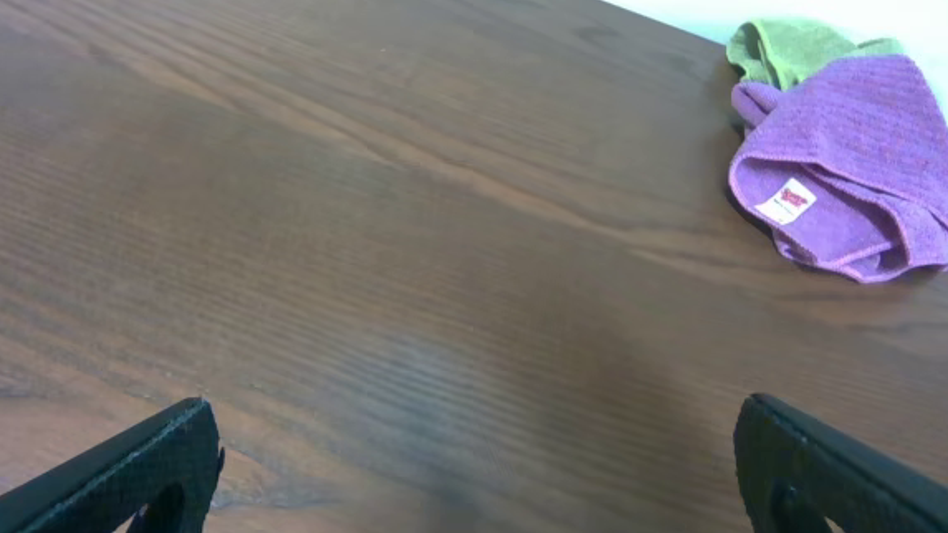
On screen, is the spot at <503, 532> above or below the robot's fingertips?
below
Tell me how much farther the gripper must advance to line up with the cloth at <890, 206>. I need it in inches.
9.3
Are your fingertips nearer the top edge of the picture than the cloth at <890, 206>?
no
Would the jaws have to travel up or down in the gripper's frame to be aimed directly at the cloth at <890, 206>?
down
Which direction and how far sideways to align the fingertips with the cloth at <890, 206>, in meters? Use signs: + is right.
0.257
